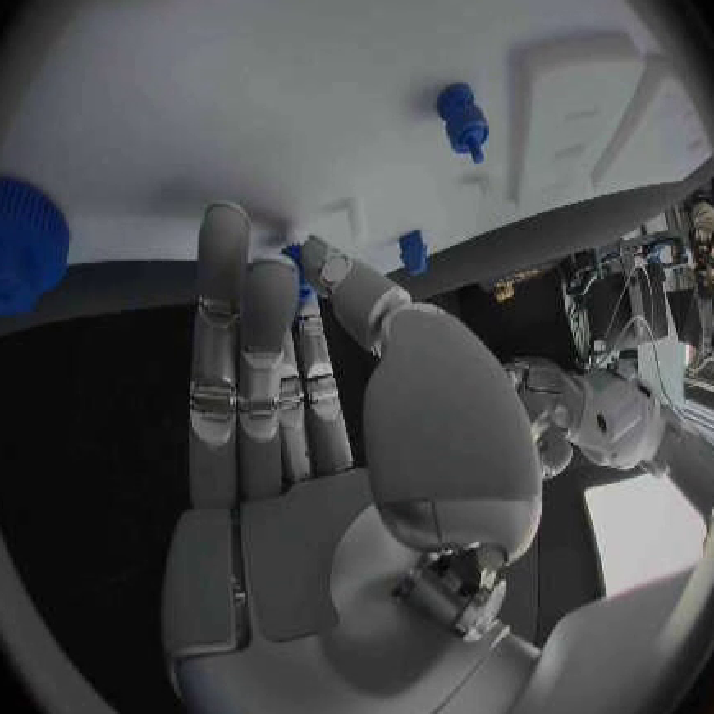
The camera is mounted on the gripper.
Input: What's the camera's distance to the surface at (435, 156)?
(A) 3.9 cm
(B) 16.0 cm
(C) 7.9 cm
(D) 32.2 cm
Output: (C)
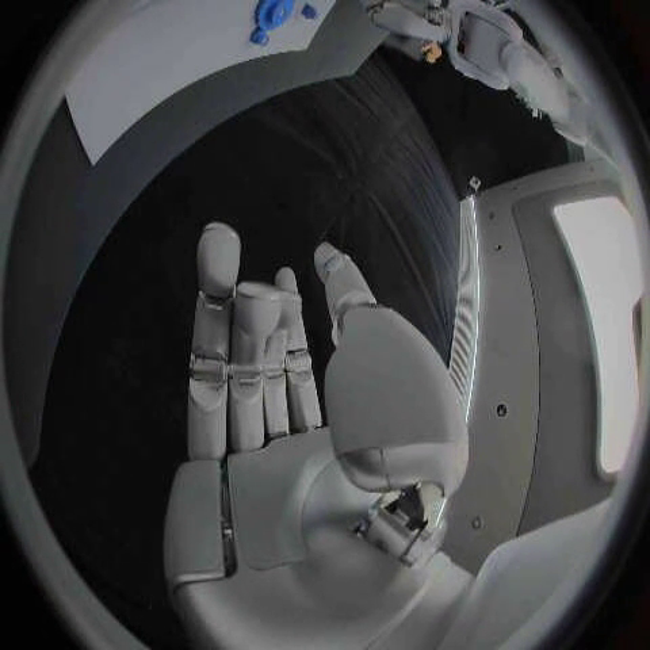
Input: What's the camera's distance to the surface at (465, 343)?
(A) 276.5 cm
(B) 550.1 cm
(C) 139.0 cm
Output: (C)
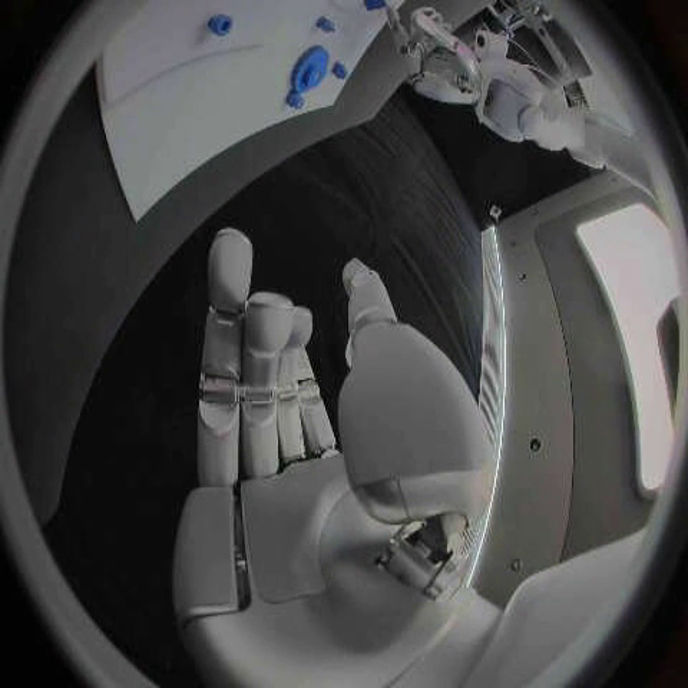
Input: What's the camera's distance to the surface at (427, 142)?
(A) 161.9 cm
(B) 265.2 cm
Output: (A)
